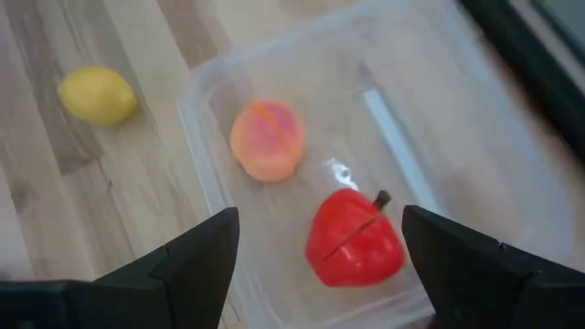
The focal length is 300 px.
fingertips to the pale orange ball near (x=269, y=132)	Left: 3 cm / up: 1 cm / forward: 9 cm.
